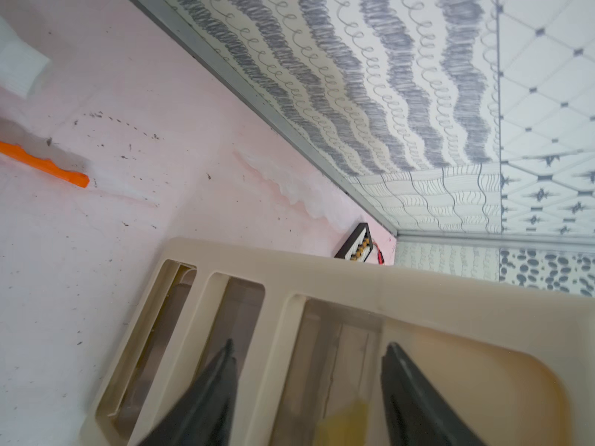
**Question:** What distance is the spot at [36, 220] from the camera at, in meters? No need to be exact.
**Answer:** 0.19 m

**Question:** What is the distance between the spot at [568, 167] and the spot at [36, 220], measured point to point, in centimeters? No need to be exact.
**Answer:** 61 cm

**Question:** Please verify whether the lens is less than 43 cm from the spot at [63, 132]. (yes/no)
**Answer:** Yes

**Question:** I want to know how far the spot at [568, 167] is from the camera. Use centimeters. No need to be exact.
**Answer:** 34 cm

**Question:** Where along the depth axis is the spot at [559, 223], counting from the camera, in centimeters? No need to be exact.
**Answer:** 51 cm

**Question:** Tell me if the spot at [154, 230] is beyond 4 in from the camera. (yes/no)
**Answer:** Yes

